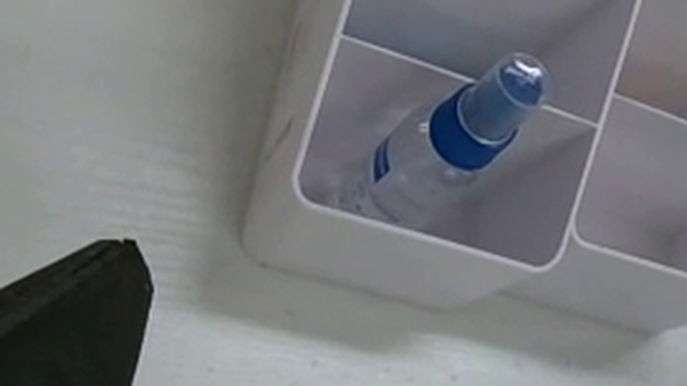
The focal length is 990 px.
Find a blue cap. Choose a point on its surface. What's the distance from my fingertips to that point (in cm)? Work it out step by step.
Where the fingertips would meet: pixel (440, 260), depth ~ 14.9 cm
Blue cap: pixel (476, 124), depth ~ 28.0 cm
Ahead = object depth - fingertip depth = 28.0 - 14.9 = 13.1 cm
Right of the fingertips ~ 0.5 cm
Down from the fingertips ~ -2.4 cm
Total distance = sqrt(ahead**2 + right**2 + down**2) = sqrt(13.1**2 + 0.5**2 + (-2.4)**2) = 13.3 cm
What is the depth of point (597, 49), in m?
0.343
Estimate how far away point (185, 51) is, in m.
0.370
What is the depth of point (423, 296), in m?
0.367
